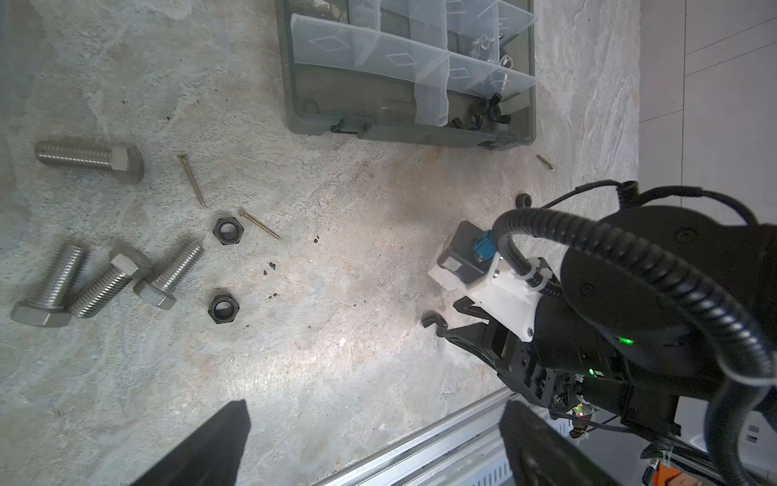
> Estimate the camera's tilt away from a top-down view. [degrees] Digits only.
30
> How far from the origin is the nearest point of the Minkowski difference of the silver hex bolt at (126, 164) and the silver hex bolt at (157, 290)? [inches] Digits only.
2
